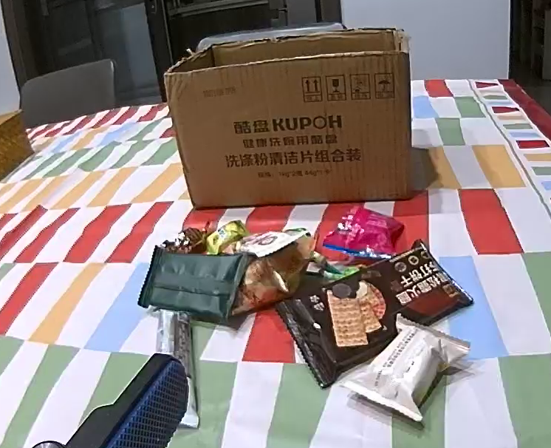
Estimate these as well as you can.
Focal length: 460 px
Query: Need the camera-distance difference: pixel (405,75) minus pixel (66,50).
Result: -154.4 centimetres
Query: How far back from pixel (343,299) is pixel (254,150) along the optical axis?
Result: 14.3 centimetres
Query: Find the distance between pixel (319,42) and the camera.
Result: 50.7 centimetres
